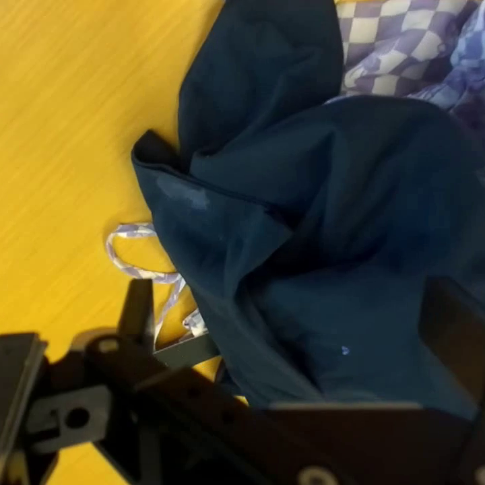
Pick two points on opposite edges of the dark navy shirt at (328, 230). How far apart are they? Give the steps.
True size: about 19.1 cm
Endpoints: (221, 351), (439, 107)
Size in the image = sqrt((439 - 221)^2 + (351 - 107)^2) = 327 px
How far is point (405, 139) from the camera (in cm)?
23.5
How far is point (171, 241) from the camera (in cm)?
31.0
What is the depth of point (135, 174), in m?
0.33
